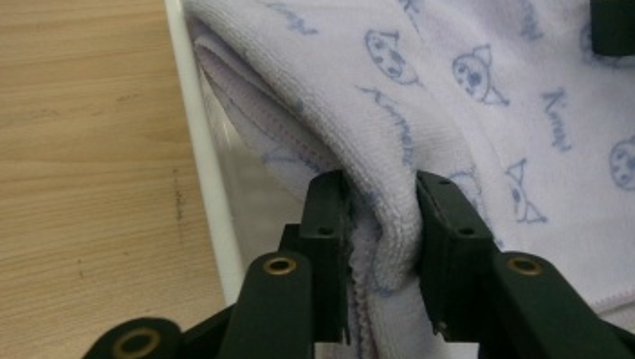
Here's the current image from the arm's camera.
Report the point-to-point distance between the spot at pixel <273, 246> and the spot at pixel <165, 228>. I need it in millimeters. About 51 millimeters apart.
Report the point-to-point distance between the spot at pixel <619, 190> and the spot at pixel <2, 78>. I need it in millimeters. About 315 millimeters apart.
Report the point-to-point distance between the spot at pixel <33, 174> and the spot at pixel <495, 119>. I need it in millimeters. About 216 millimeters apart.
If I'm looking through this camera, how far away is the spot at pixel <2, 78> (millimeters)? 225 millimeters from the camera.
